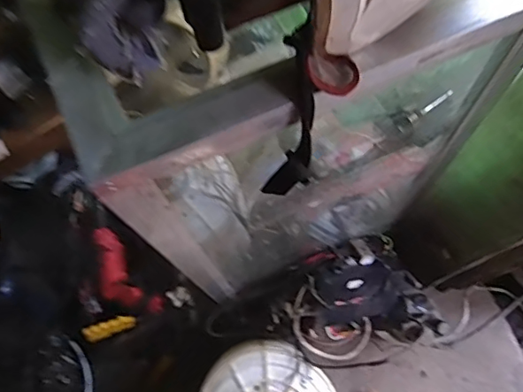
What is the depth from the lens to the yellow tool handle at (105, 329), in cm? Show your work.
Edge pixels: (83, 338), (137, 318)
Actual span across the view ≈ 12.6 cm
Span in the image = sqrt((137 - 83)^2 + (338 - 318)^2) = 58 px
Focal length ≈ 540 px
Depth = focal length * actual span / span in the image = 540 * 12.6 / 58 = 117.3 cm
